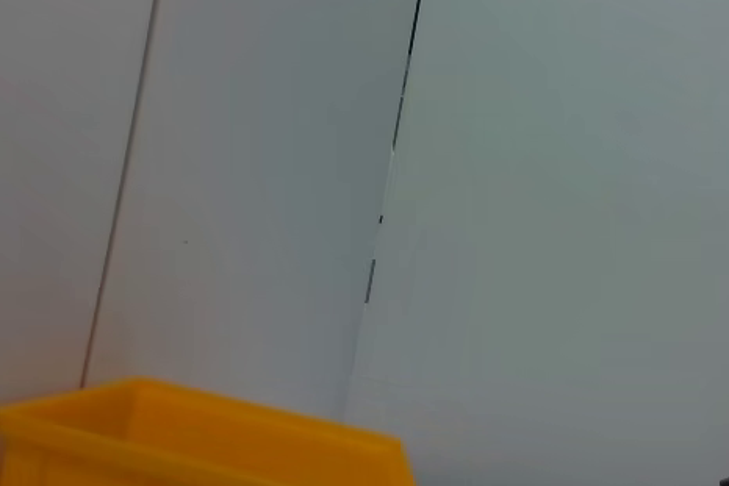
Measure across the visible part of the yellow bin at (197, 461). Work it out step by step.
True size ≈ 21.7 cm
Edge pixels: (7, 452), (402, 452)
Size in pixels = 402 - 7 = 395 px
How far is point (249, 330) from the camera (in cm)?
76.0
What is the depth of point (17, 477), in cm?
49.0
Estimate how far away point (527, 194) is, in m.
0.948
